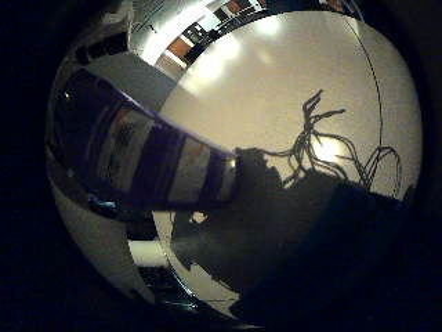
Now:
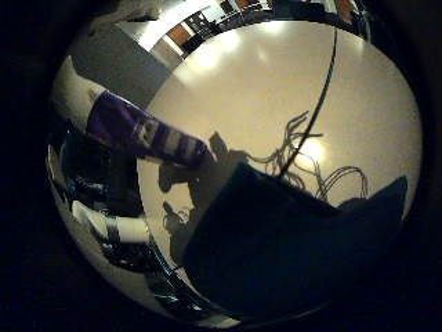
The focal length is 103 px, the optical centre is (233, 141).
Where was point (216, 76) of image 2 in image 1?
[231, 74]
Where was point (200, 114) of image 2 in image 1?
[220, 120]
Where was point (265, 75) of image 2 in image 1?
[301, 63]
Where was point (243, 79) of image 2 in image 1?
[272, 70]
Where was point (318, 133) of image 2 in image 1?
moved
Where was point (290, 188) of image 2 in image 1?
on the gripper
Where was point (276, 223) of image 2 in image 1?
on the gripper
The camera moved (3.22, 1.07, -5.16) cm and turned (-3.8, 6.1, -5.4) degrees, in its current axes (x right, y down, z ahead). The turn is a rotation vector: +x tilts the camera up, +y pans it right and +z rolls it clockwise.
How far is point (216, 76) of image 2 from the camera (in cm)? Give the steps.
In image 1: (231, 74)
Lens distortion: too large to triangulate
Depth ≈ 22.9 cm
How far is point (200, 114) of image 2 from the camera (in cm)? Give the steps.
In image 1: (220, 120)
Lens distortion: small
Without the rotation = (220, 120) rotated by (3.8, -6.1, 5.4) degrees = (211, 111)
Disparity in x = 211 − 200 = 11 px
Pixels from centre = 211 − 233 = -22 px
Depth = (focal length × move right − pixels from centre × move ahead) ÷ disparity = (103 × 3.22 − (-22) × (-5.16)) ÷ 11 = (331.66 − 113.52) ÷ 11 = 218.14 ÷ 11 = 19.8 cm
